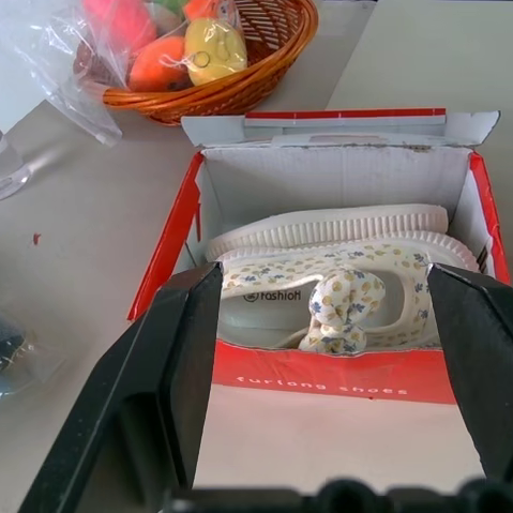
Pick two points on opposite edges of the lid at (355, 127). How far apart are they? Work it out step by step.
True size ~ 20.7 cm
Opposite edges: (183, 128), (493, 127)
Size in the image = sqrt((493 - 183)**2 + (128 - 127)**2) = 310 px
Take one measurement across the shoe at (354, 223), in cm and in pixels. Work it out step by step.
True size ~ 15.1 cm
Opposite edges: (211, 241), (446, 213)
Size in the image = sqrt((446 - 211)**2 + (241 - 213)**2) = 237 px
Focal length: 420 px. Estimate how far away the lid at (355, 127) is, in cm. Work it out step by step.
Depth = focal length * true size / size in the image = 420 * 20.7 / 310 = 28.0 cm
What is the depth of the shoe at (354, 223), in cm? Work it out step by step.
Depth = focal length * true size / size in the image = 420 * 15.1 / 237 = 26.8 cm
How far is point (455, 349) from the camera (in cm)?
8.9
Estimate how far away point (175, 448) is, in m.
0.067
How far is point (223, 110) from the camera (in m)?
0.425
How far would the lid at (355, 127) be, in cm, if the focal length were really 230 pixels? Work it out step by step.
Depth = focal length * true size / size in the image = 230 * 20.7 / 310 = 15.4 cm
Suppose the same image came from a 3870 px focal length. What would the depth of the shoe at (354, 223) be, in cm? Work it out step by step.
Depth = focal length * true size / size in the image = 3870 * 15.1 / 237 = 246.6 cm
